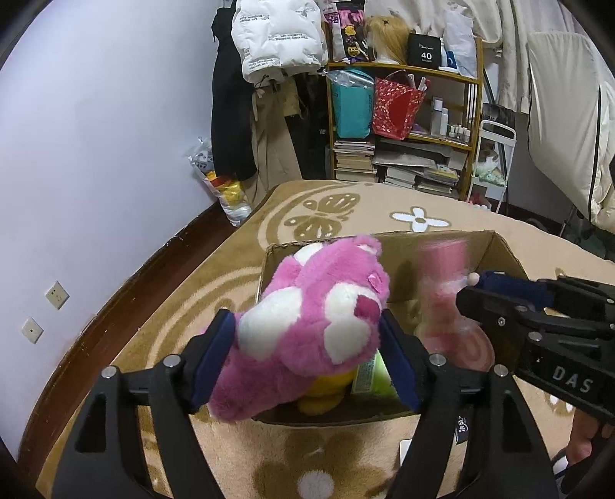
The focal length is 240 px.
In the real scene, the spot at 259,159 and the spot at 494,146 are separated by 1238mm, point to point.
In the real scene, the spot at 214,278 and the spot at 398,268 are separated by 263mm, point to point.
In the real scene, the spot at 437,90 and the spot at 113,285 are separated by 1747mm, point to point.
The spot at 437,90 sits 825mm from the camera.
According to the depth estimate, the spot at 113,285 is 775mm from the camera.
